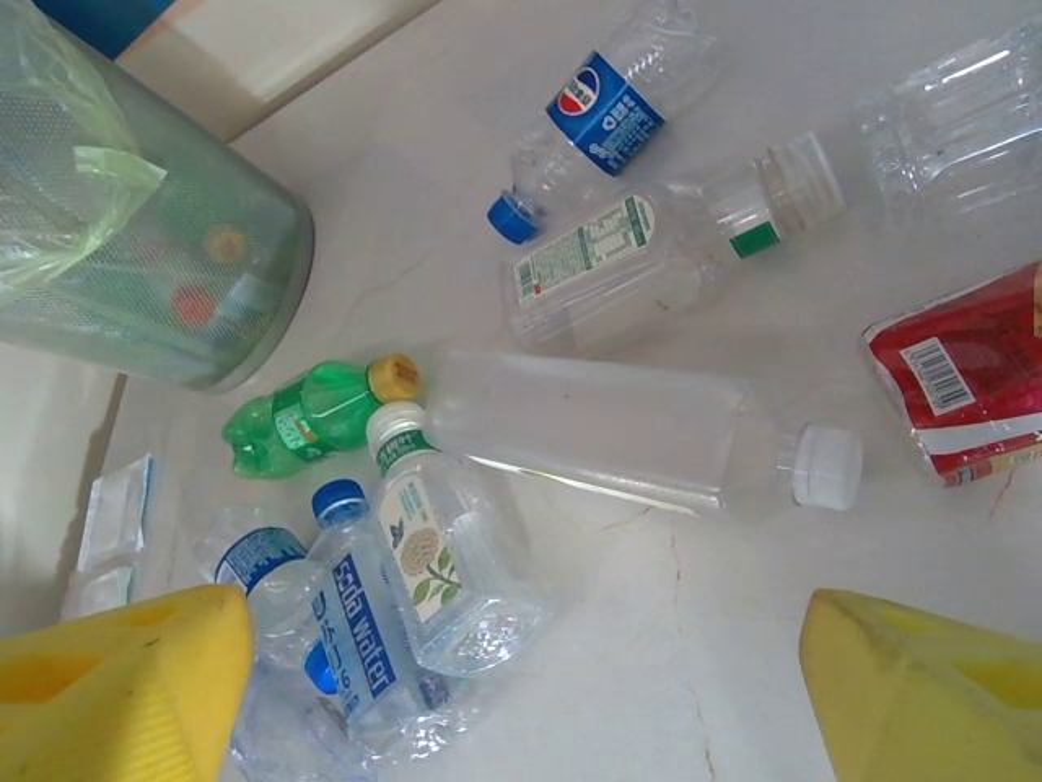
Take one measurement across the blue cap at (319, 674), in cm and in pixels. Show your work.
Actual size ≈ 2.5 cm
Opposite edges: (311, 649), (326, 692)
Apparent size = √((326 − 311)² + (692 − 649)²) = 46 px
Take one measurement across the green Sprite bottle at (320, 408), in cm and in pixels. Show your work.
Actual size ≈ 5.2 cm
Opposite edges: (306, 374), (338, 449)
Apparent size = √((338 − 306)² + (449 − 374)²) = 82 px
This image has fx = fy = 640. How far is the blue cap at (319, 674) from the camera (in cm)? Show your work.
Distance = focal length × actual size / apparent size = 640 × 2.5 / 46 = 34.8 cm
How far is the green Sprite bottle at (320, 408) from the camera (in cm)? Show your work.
Distance = focal length × actual size / apparent size = 640 × 5.2 / 82 = 40.6 cm
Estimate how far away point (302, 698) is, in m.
0.364
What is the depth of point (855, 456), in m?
0.234
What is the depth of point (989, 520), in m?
0.231
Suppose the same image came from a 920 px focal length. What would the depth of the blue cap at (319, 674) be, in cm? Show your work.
Distance = focal length × actual size / apparent size = 920 × 2.5 / 46 = 50.0 cm
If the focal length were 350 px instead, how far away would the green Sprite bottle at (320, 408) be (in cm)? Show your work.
Distance = focal length × actual size / apparent size = 350 × 5.2 / 82 = 22.2 cm
